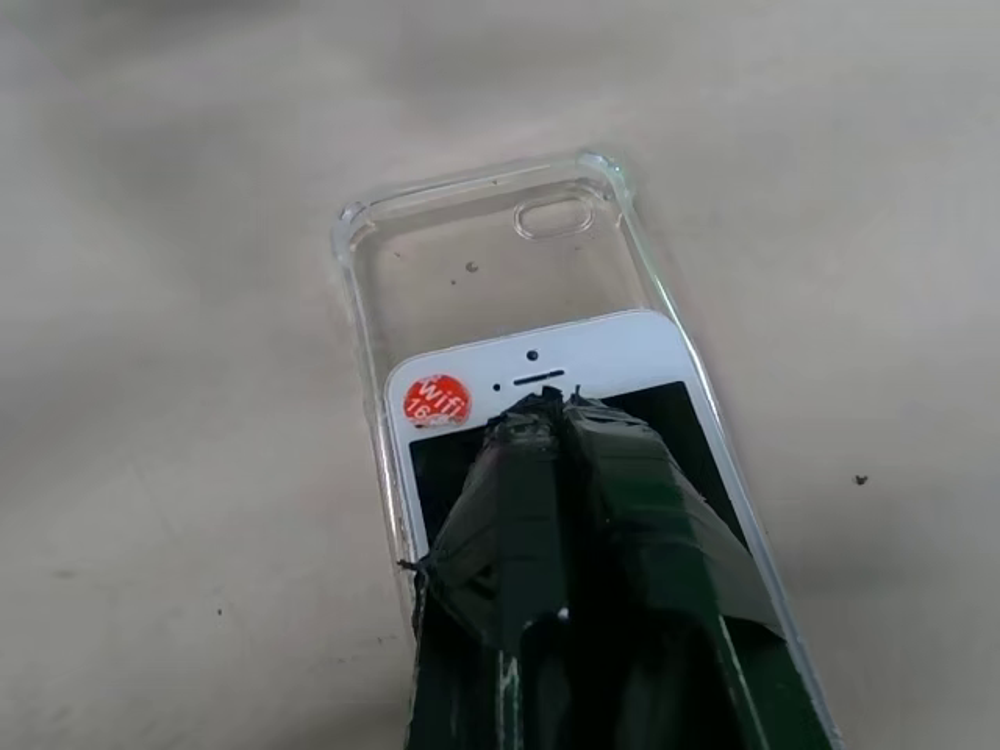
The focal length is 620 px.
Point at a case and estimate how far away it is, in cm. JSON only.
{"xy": [522, 246], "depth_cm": 12.2}
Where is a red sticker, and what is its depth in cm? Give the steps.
Position in the image: (439, 399)
Endpoints: (405, 400), (469, 400)
Apparent size = 469 - 405 = 64 px
Actual size ≈ 1.1 cm
Depth = focal length × actual size / apparent size = 620 × 1.1 / 64 = 10.7 cm
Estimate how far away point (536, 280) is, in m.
0.121
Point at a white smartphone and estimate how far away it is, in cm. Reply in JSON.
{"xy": [630, 360], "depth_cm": 10.8}
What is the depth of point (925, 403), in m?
0.112
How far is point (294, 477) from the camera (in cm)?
10.6
